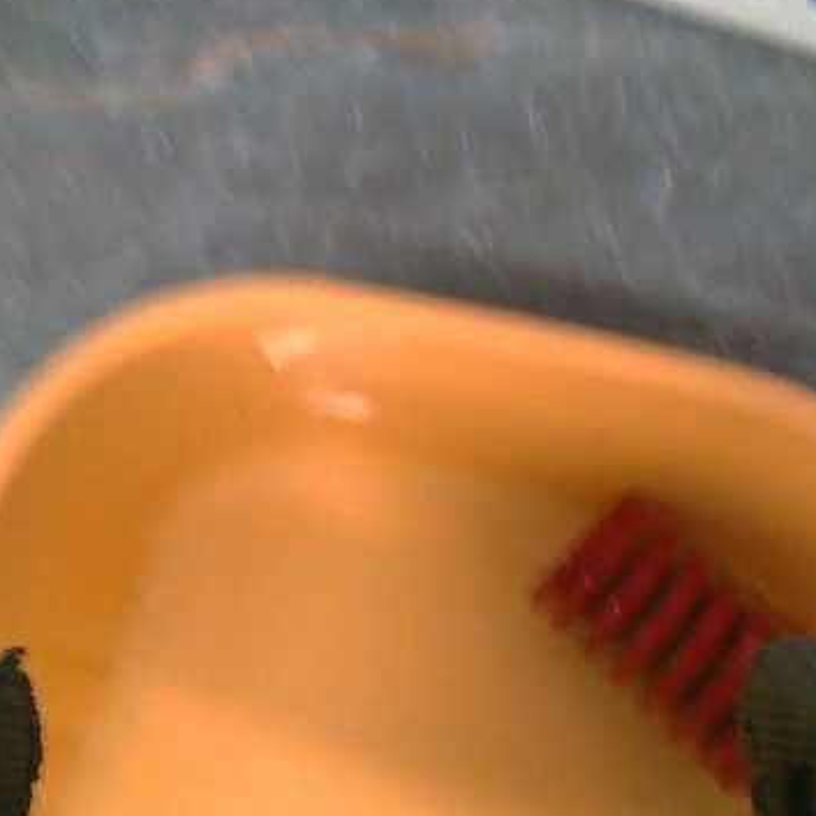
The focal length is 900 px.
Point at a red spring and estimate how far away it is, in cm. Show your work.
Location: (648, 597)
Opposite edges: (643, 683), (731, 591)
Size in pixels = √((731 − 643)² + (683 − 591)²) = 127 px
True size ≈ 2.3 cm
Distance = focal length × true size ÷ size in pixels = 900 × 2.3 ÷ 127 = 16.3 cm
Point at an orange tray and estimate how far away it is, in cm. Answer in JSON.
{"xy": [262, 523], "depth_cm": 19.7}
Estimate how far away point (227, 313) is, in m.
0.146
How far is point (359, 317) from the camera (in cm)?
14.5
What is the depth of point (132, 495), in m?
0.173
